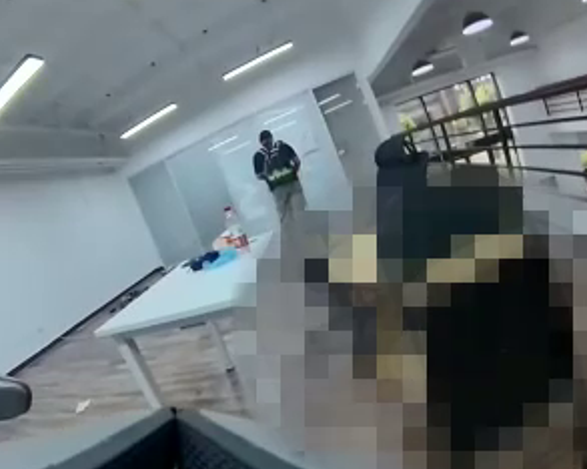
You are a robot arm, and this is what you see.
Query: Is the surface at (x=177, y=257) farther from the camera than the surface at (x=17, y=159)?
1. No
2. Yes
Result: 2
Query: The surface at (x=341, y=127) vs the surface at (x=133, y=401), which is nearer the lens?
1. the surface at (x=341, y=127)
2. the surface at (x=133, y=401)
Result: 2
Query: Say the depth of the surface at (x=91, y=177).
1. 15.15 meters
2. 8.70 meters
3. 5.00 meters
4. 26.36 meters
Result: 3
